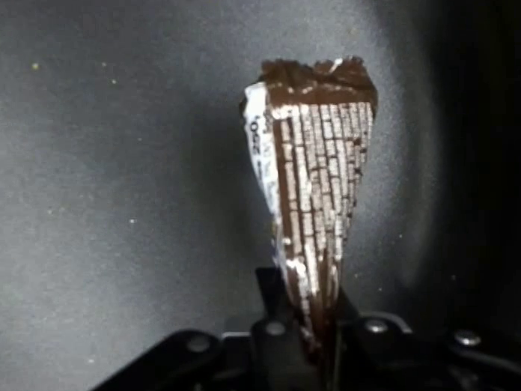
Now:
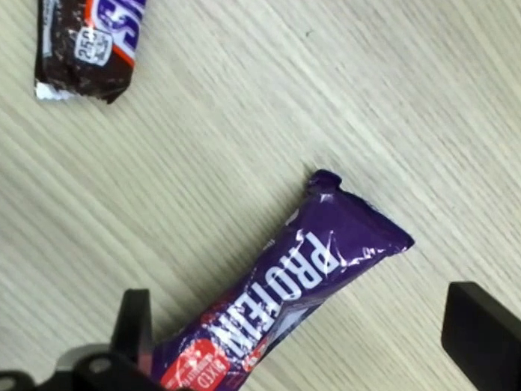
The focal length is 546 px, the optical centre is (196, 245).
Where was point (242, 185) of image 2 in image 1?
out of view
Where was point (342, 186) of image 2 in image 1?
out of view
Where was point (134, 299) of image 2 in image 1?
on the gripper
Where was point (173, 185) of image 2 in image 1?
out of view
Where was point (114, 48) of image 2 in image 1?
out of view
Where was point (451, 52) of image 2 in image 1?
out of view
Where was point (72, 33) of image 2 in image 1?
out of view
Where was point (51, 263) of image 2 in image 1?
out of view
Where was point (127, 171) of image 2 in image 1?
out of view
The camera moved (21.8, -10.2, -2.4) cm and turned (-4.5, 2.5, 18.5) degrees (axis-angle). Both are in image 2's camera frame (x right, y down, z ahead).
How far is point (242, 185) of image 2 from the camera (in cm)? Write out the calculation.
Match in image 1: out of view, so can't triangulate
Estimated depth ≈ 23.2 cm
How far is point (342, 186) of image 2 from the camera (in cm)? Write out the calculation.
Match in image 1: out of view, so can't triangulate
Estimated depth ≈ 23.7 cm
